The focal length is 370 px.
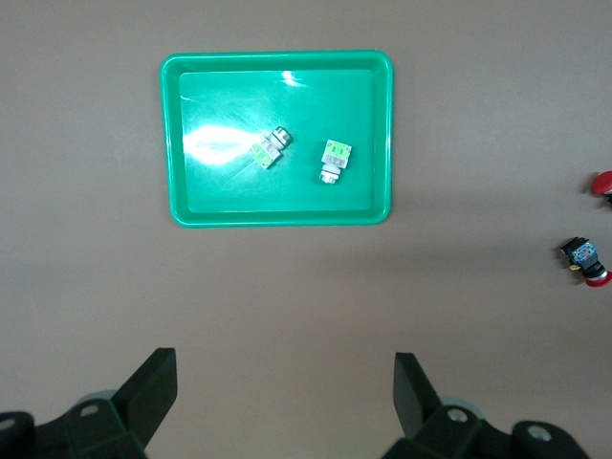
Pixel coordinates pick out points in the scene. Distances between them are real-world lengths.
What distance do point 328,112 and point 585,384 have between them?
65.2 centimetres

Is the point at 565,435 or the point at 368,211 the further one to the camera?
the point at 368,211

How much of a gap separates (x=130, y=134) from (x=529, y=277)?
68.4cm

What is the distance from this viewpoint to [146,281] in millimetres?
610

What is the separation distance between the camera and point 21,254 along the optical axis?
59.9 cm

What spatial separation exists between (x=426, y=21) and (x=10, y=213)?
71.1 centimetres

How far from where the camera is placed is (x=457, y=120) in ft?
1.866

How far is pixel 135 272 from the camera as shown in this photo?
0.607m

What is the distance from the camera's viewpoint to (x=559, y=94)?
0.563 meters

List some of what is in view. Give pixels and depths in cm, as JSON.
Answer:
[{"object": "green tray", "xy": [221, 196], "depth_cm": 58.7}]

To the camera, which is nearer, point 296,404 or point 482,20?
point 482,20

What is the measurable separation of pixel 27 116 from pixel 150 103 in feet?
0.625

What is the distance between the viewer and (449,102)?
0.564m

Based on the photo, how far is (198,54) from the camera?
0.529m

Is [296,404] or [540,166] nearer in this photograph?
[540,166]

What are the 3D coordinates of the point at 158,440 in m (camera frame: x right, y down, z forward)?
(-0.272, 0.373, 0.663)

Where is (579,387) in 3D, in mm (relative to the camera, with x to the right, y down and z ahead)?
(479, 274, 653)

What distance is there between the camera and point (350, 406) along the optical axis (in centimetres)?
65.4
